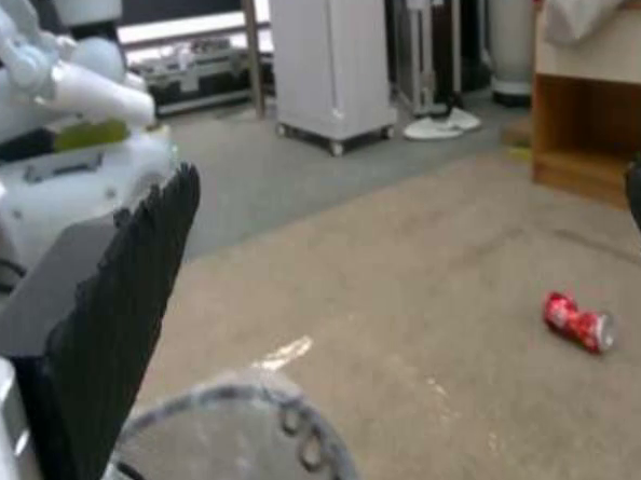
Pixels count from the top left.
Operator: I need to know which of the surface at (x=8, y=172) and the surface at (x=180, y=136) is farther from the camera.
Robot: The surface at (x=180, y=136).
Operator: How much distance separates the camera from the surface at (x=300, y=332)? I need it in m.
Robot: 1.13 meters.
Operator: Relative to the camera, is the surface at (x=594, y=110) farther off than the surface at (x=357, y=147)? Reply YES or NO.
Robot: NO.
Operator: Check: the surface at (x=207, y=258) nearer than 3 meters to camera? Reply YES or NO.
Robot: YES.
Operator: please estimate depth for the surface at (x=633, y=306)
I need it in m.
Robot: 1.03 meters.
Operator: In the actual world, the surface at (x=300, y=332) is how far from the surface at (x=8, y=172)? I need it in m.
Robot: 0.92 meters.
